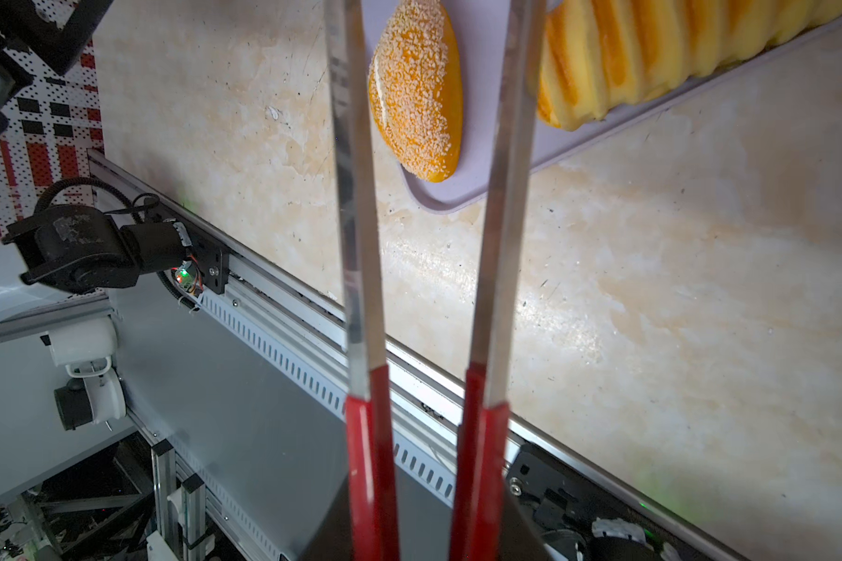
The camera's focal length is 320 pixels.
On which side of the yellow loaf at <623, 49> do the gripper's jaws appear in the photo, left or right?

left

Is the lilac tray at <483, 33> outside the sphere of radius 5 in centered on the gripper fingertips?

yes

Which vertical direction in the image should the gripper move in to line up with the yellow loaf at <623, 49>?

up

